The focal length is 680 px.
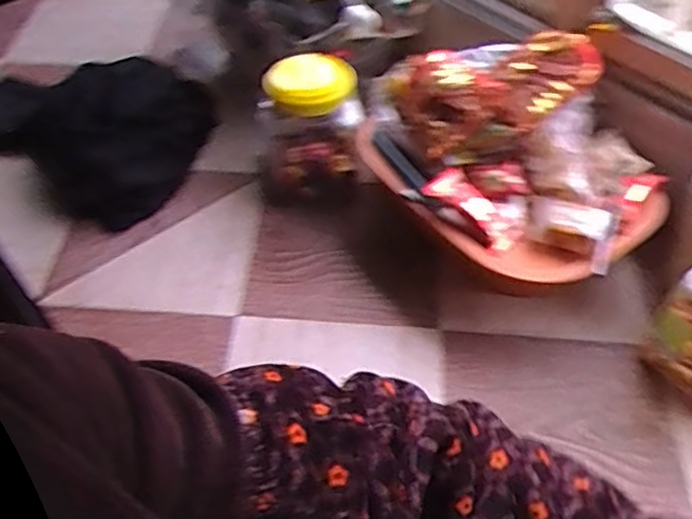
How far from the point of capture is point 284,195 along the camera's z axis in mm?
816

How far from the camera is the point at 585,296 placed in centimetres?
73.1

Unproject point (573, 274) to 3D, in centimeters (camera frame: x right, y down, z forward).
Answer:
(21.1, 1.4, 64.2)

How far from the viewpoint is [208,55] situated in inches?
39.89

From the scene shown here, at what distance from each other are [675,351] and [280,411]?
1.607 feet

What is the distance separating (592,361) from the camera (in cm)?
68.2

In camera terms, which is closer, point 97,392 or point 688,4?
point 97,392

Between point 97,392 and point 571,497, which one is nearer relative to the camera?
point 97,392

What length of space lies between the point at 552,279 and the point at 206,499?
477mm

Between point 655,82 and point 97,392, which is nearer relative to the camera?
point 97,392

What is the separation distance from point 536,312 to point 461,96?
0.24 metres

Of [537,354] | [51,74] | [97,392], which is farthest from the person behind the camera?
[51,74]

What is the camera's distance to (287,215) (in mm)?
812

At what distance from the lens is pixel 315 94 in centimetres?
72.1

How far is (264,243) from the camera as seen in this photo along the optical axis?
782mm

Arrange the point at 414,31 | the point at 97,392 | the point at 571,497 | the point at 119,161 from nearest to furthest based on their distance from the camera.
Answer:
1. the point at 97,392
2. the point at 571,497
3. the point at 119,161
4. the point at 414,31

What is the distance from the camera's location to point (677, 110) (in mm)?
729

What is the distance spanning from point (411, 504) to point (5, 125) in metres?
0.78

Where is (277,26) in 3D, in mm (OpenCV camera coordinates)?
(-82, -281, 819)

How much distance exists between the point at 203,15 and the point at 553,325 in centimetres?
67.7

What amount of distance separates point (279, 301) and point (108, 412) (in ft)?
1.60

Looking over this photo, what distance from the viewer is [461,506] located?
0.31 m

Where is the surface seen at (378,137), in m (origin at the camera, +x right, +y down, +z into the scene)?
(0.035, -0.132, 0.743)
